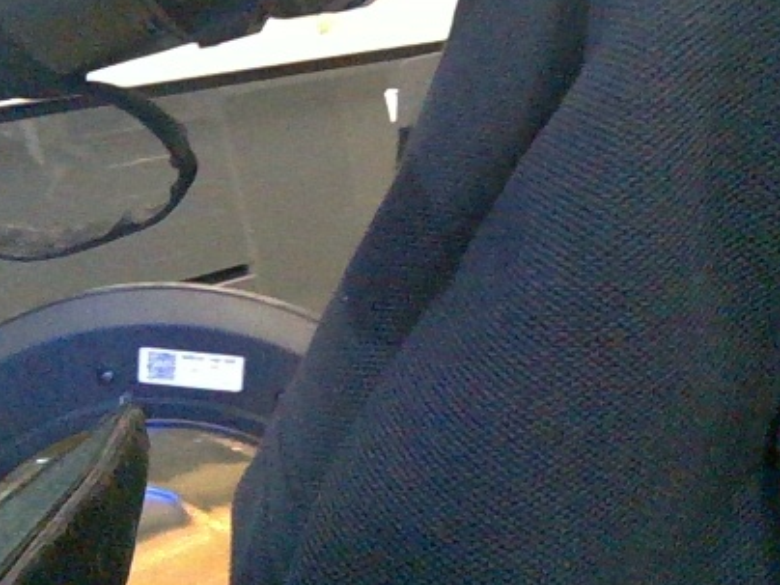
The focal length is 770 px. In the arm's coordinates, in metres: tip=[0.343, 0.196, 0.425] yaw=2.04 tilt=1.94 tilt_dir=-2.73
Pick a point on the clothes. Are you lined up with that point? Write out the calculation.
Clothes: pixel (611, 354)
Where the gripper would land, going straight down: (439, 417)
Gap right in the image ≈ 0.019 m
Gap up in the image ≈ -0.016 m, after correcting for the viewing angle (in raw pixels, the point is above the landing spot)
Image right, in the arm's axes = (cos(yaw), sin(yaw)) = (cos(2.04), sin(2.04)) = (-0.452, 0.892)
Image up, in the arm's axes = (-sin(yaw), cos(yaw)) = (-0.892, -0.452)
Move = gap right · image right + gap up · image up = 0.019 · (-0.452, 0.892) + (-0.016) · (-0.892, -0.452) = (0.006, 0.024) m
New position = tip + move = (0.343, 0.196) + (0.006, 0.024) = (0.349, 0.220) m
Length of the move = √(0.006² + 0.024²) = 0.025 m
Lined up (within 0.02 m)? 0.025 ≥ 0.02, so no
